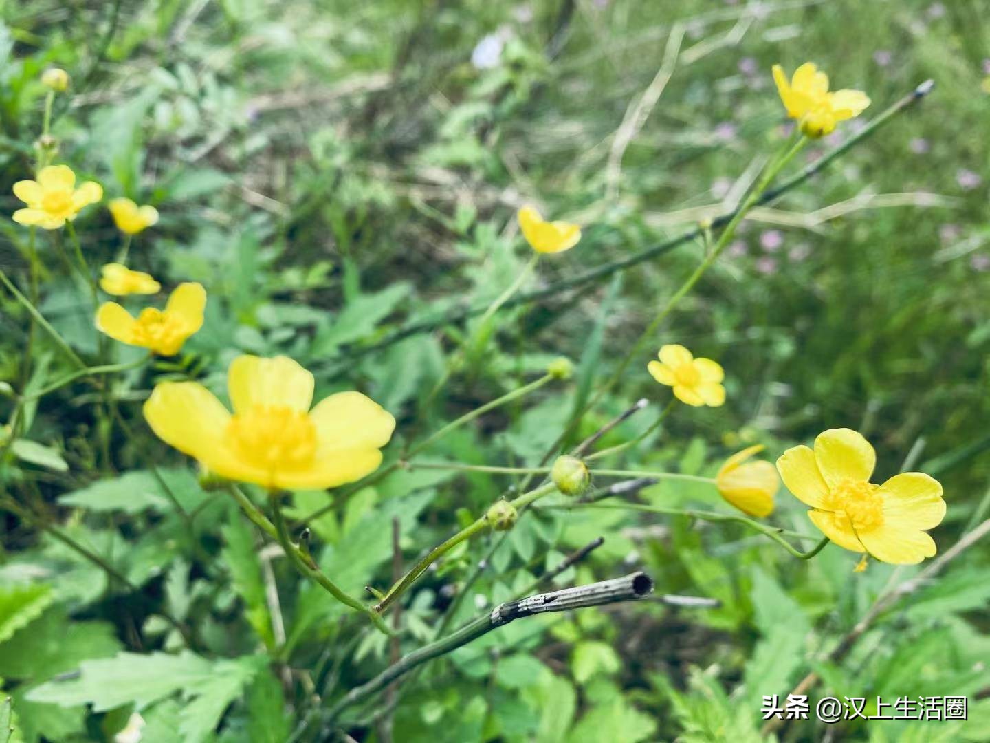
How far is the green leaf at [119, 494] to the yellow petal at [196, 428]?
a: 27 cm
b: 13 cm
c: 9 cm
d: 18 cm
c: 9 cm
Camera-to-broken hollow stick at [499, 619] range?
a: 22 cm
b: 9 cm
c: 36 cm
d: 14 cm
b: 9 cm
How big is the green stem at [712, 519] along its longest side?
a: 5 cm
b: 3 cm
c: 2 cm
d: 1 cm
b: 3 cm
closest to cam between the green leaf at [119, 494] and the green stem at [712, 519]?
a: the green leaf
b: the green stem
b: the green stem
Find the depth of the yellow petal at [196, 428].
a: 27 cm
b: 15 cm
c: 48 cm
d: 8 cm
d: 8 cm
